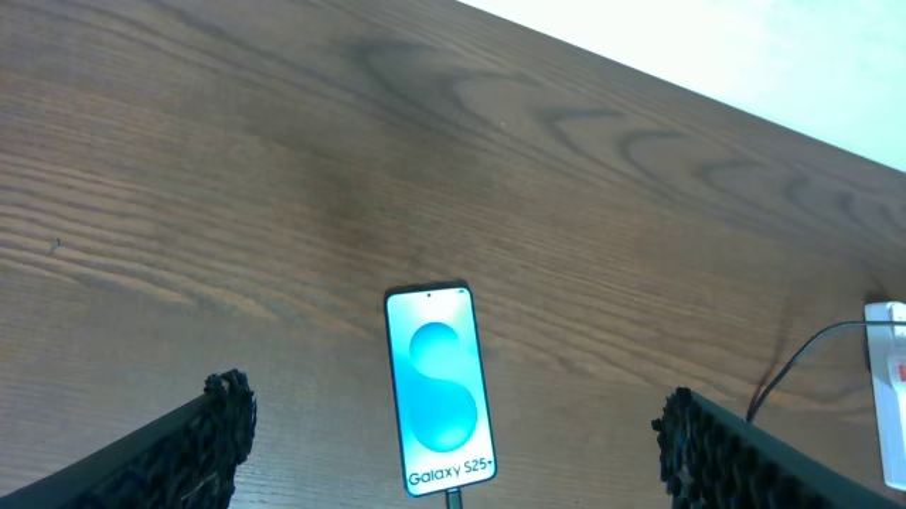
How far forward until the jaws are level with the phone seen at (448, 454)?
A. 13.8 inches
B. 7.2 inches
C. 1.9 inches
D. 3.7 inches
B
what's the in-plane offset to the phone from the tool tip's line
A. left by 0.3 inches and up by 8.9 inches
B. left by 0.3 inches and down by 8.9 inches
B
